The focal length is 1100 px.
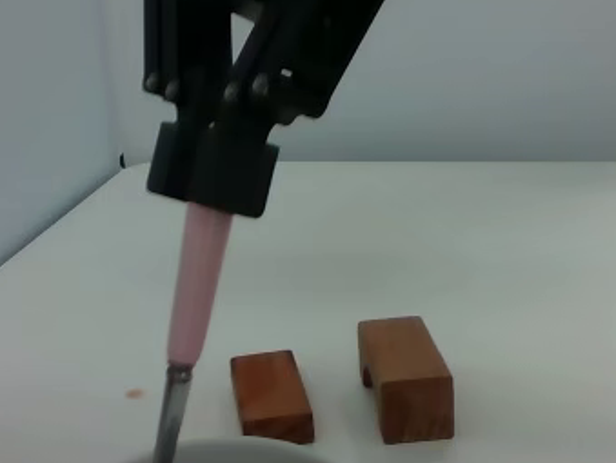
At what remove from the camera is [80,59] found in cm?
77.9

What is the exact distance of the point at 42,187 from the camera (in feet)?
2.380

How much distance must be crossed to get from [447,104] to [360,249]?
18.9cm

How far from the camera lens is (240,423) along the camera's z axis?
0.449 meters

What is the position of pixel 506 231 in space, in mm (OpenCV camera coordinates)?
(116, 0, 659)

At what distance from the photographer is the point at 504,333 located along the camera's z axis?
0.534m

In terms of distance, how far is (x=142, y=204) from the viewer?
2.488 feet

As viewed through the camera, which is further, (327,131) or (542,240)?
(327,131)

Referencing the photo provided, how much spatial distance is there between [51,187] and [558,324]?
362 millimetres

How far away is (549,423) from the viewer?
454mm

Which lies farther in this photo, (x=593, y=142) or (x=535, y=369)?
(x=593, y=142)

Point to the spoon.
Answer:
(186, 344)

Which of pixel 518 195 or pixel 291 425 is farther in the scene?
pixel 518 195

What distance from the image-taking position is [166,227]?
711mm

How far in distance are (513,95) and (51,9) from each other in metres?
0.321

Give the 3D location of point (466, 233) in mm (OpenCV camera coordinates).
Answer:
(93, 1, 661)

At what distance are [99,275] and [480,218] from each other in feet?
0.764

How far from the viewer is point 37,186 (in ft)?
2.360
